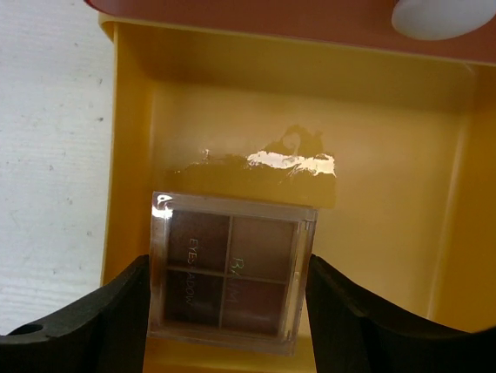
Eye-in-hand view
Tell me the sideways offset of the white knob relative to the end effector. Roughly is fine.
right by 5 centimeters

